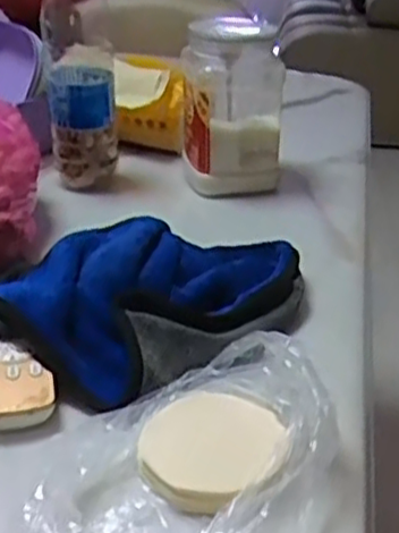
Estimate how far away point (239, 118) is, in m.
0.70
